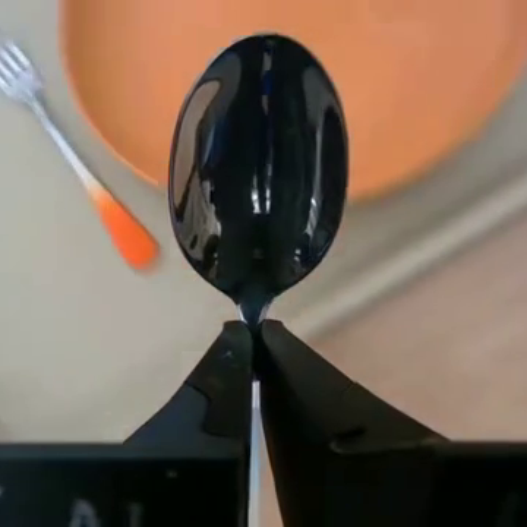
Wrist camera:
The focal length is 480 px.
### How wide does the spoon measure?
About 5.0 centimeters

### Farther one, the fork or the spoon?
The fork

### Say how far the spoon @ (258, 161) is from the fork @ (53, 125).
About 25.8 centimeters

